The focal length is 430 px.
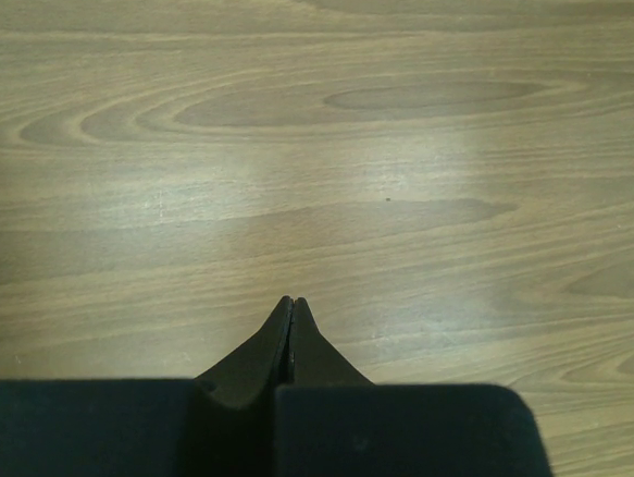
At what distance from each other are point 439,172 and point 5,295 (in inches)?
11.42

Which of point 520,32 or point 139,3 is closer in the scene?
point 139,3

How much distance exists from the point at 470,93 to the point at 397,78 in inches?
2.03

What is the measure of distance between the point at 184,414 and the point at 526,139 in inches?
12.51

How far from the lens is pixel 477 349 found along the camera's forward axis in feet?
0.99

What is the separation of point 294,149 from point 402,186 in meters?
0.08

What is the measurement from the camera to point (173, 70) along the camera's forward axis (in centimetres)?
26.5

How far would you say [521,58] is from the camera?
0.29 metres

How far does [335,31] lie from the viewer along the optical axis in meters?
0.28

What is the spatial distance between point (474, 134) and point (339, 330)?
0.530ft

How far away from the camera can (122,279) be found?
267 millimetres

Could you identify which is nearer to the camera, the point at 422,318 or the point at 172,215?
the point at 172,215

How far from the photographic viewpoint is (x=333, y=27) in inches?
10.89

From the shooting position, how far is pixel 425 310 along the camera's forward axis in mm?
294

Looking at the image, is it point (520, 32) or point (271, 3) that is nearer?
point (271, 3)

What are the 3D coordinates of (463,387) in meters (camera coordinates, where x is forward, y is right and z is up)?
(0.033, 0.011, -0.012)

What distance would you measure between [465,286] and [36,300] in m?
0.28

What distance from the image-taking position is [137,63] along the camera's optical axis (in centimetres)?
26.2

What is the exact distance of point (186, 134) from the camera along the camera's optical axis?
268 millimetres

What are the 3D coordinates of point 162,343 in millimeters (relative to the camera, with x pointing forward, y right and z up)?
(272, -100, -68)

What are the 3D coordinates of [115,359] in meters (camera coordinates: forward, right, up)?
(0.269, -0.130, -0.078)
